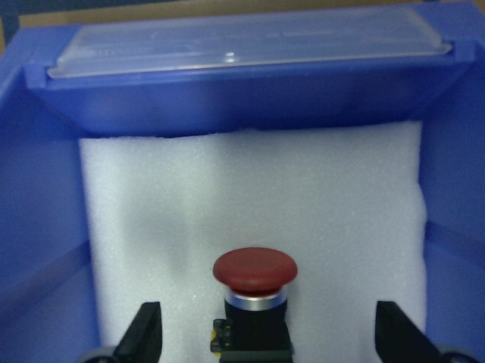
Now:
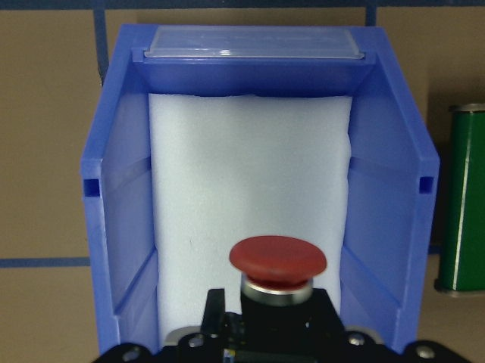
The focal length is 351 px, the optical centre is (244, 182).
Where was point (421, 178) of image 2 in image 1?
out of view
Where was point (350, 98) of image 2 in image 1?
[418, 125]
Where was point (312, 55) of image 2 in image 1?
[355, 53]
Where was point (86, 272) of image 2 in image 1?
out of view
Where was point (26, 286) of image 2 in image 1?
out of view
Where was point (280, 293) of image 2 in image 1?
moved
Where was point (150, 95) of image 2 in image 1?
[81, 142]
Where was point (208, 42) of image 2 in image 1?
[165, 45]
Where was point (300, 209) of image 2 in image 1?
[344, 312]
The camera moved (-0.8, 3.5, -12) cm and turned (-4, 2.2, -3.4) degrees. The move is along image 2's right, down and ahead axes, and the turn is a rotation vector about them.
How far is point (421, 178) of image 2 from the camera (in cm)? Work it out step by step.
In image 1: out of view, so can't triangulate
Depth ≈ 20.2 cm
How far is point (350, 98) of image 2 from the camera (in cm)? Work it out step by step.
In image 1: (418, 125)
Lens distortion: small
With the camera's turn undone = (418, 125) rotated by (4, -2.2, 3.4) degrees = (407, 111)
Disparity in x = 407 - 350 = 57 px
Pixels from centre = 407 - 244 = 163 px
Depth = (focal length · move right - pixels from centre · move ahead) / disparity = (351 · (-0.8) - 163 · (-12)) / 57 = (-280.8 - (-1956)) / 57 = 1675.2 / 57 = 29.4 cm
